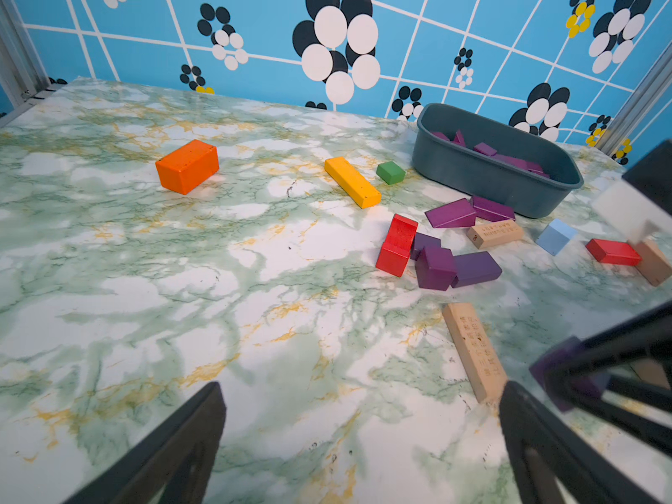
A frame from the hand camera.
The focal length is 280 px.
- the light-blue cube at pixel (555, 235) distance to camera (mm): 340
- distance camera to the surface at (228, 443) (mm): 183
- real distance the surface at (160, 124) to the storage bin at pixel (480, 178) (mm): 454
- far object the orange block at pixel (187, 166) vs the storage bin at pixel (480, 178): storage bin
